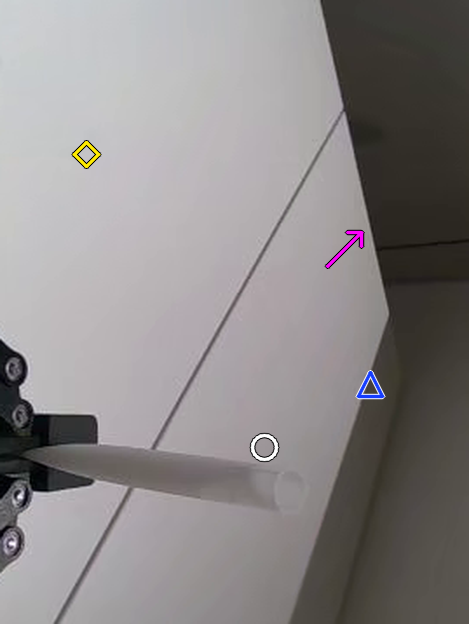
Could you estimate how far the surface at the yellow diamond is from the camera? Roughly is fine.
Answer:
~19 inches
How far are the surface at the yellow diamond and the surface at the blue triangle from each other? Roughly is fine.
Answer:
~26 inches
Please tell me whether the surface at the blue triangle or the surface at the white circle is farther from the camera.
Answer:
the surface at the blue triangle
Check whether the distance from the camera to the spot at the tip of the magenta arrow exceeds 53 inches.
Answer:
no
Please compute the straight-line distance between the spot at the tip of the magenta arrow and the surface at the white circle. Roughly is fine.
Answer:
~17 inches
